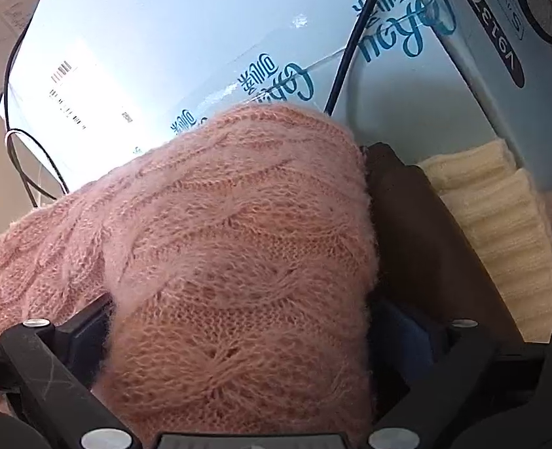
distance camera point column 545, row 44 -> Its depth is about 23.0 cm.
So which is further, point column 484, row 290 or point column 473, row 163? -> Probably point column 473, row 163.
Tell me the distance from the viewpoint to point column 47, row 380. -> Somewhere near 7.2 cm.
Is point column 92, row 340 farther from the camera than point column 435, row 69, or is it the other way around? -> Point column 435, row 69 is deeper.
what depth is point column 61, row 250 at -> I'd estimate 14.6 cm.
